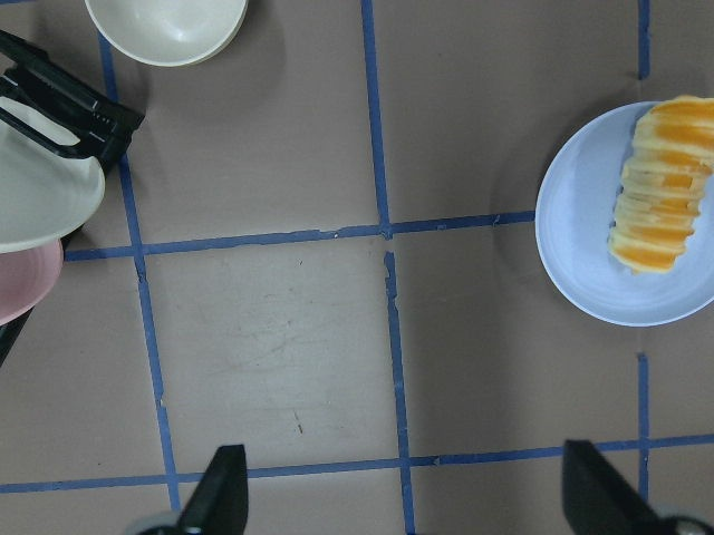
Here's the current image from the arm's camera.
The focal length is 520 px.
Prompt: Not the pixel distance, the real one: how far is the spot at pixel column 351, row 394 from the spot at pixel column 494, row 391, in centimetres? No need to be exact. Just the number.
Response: 14

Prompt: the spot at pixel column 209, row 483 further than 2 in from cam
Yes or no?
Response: yes

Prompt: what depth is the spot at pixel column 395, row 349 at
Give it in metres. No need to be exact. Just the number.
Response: 0.51

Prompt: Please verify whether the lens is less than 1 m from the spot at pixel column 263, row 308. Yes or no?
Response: yes

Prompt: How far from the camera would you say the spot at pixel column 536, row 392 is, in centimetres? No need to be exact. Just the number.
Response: 51

